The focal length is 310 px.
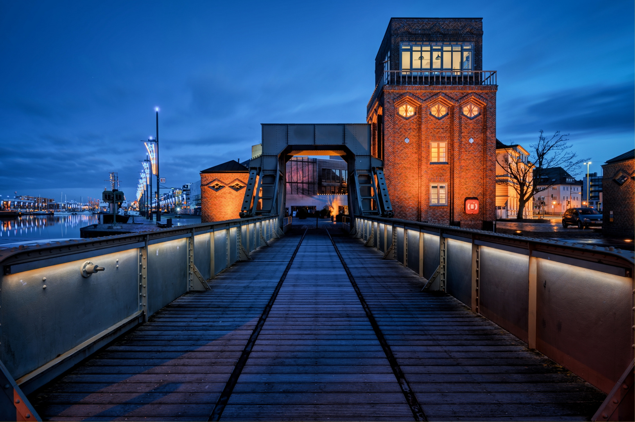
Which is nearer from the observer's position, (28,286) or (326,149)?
(28,286)

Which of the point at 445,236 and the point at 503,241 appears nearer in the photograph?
the point at 503,241

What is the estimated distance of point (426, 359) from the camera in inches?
137

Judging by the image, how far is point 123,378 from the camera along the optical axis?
120 inches

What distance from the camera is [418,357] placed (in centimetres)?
354

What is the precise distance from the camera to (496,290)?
172 inches

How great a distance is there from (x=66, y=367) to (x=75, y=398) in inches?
20.3

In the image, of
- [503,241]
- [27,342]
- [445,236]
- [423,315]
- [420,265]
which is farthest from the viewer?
[420,265]

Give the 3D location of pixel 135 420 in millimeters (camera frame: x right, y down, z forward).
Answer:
(-1475, 1700, 2490)

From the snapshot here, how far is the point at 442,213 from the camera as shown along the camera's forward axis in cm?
2308

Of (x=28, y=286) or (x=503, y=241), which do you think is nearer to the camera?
(x=28, y=286)

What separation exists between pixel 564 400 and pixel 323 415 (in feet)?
6.93

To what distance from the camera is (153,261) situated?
479cm

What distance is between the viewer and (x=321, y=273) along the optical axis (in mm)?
8164

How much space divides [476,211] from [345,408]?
23.4 metres

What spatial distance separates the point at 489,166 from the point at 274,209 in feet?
53.2

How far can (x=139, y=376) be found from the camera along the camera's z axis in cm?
310

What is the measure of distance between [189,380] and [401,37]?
26.7 meters

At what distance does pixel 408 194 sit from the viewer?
2273 cm

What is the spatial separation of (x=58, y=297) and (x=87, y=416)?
1.15 m

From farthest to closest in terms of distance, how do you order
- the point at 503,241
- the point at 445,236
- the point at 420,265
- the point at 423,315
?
the point at 420,265 > the point at 445,236 > the point at 423,315 > the point at 503,241

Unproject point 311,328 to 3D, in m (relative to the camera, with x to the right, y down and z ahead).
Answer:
(-0.09, 1.68, 4.40)

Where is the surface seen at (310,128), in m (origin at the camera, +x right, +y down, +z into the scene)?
(-0.50, -5.77, 21.42)
